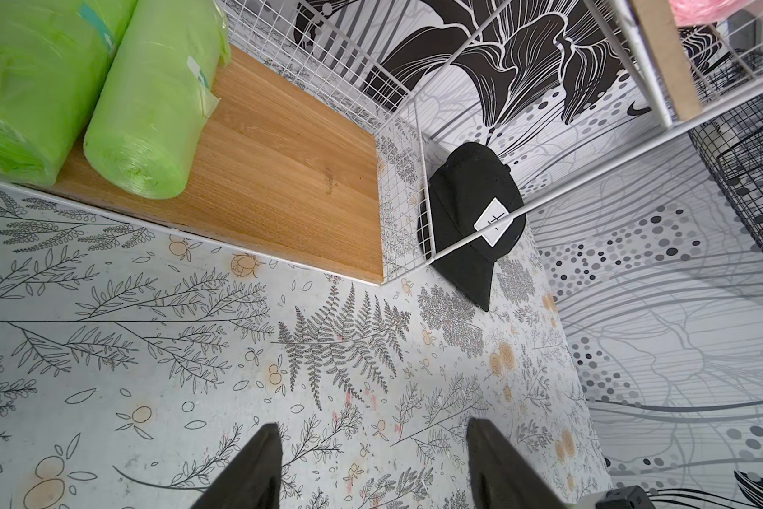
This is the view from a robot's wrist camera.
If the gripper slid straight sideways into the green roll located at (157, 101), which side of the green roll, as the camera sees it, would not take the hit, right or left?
left
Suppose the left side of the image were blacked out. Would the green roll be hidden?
yes
